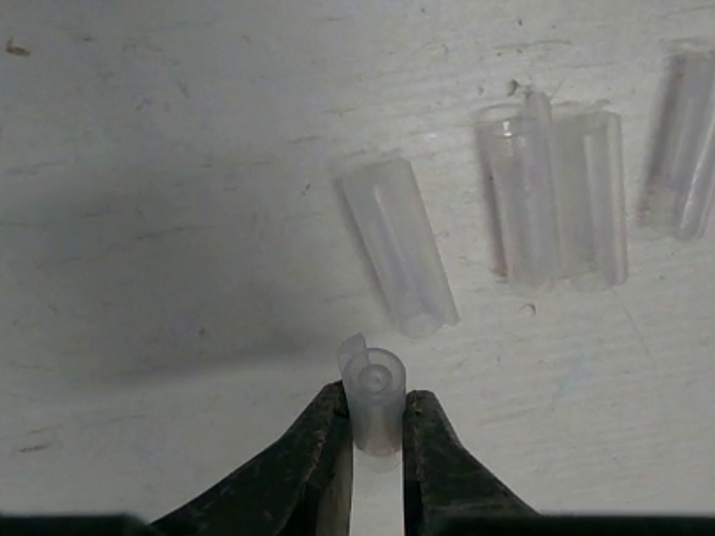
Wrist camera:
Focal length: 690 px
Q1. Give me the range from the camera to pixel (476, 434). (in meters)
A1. approx. 0.189 m

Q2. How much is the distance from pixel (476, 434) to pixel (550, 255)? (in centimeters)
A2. approx. 5.9 cm

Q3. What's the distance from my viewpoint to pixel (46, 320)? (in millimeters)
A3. approx. 157 mm

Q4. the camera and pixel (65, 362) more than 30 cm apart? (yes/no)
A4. no

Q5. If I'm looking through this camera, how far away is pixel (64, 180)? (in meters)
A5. approx. 0.144 m

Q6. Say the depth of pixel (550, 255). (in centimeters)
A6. approx. 15.9 cm

